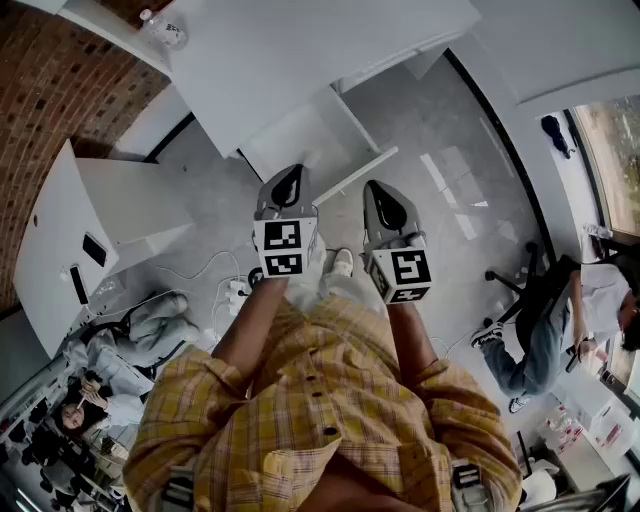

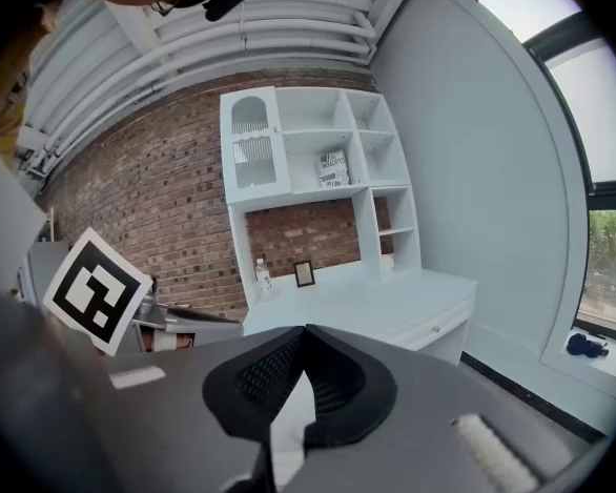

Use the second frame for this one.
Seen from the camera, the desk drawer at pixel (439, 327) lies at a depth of 0.439 meters.
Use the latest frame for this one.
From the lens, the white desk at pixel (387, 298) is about 0.611 meters away.
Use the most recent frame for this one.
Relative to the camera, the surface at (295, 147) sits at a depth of 0.828 meters.
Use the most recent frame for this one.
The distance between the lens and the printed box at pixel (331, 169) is 0.885 meters.
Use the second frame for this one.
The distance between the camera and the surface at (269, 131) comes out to 0.653 meters.
